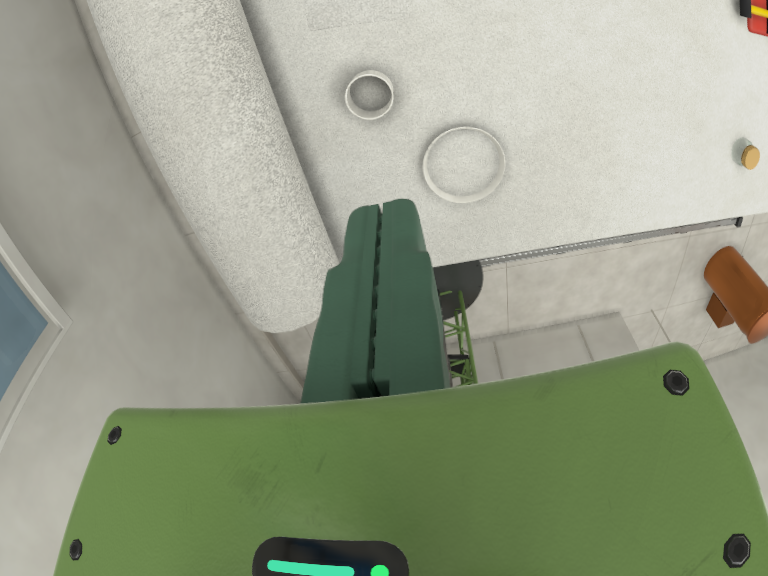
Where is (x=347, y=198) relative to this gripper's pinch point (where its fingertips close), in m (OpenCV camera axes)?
(-0.085, -0.171, 0.688)

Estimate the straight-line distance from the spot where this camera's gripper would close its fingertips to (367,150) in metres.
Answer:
0.664

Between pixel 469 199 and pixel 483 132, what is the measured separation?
162 mm

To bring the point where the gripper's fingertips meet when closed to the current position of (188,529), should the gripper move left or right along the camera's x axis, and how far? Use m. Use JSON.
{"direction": "left", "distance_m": 0.029}

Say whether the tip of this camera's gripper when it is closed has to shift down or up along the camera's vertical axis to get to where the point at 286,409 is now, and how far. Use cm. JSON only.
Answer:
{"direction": "down", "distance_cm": 5.1}

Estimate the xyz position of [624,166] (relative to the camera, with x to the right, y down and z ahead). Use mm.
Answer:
(578, -292, 733)

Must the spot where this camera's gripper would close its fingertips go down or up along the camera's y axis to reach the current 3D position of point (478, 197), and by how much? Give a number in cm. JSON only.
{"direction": "up", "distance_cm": 17.1}

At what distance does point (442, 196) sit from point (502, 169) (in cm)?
14.8

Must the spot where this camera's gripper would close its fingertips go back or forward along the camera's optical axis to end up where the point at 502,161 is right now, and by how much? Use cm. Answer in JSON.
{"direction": "forward", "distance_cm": 60.3}

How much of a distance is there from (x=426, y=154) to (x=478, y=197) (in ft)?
0.523

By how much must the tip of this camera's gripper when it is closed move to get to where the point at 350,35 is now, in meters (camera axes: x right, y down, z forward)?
(-0.065, -0.444, 0.448)

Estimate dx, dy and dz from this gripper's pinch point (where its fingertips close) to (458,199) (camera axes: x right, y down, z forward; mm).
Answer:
(166, -167, 672)

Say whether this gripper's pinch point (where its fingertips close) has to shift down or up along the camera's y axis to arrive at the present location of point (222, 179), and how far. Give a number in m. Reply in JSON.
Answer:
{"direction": "up", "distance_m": 0.149}

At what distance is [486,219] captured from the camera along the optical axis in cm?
85.6

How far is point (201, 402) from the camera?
1.678m

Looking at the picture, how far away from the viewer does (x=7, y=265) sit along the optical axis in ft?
2.481

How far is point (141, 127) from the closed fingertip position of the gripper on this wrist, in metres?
0.619

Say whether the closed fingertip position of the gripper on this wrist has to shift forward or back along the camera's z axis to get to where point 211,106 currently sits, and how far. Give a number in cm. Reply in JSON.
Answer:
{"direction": "forward", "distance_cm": 35.2}

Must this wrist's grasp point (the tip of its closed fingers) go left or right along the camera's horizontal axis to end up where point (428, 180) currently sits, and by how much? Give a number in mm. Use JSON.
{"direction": "right", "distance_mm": 95}

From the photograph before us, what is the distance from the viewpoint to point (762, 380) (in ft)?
6.760
